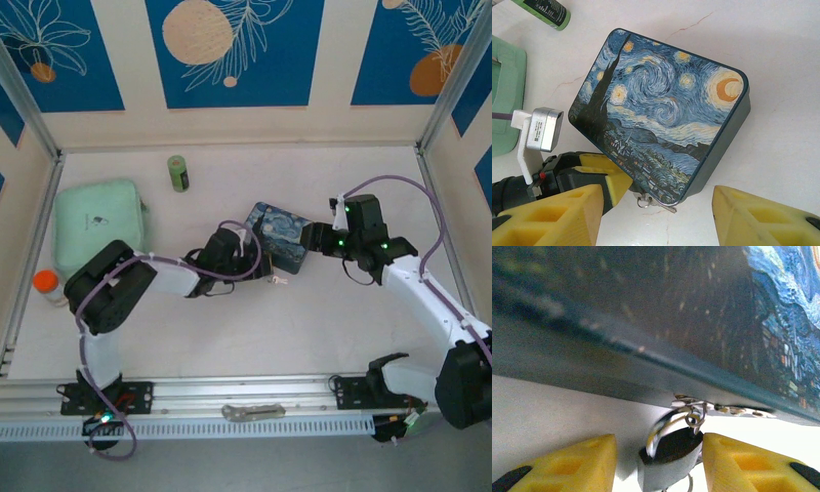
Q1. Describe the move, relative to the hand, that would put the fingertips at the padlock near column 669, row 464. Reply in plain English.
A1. Move 0.00 meters right, 0.00 meters down and 0.01 meters back.

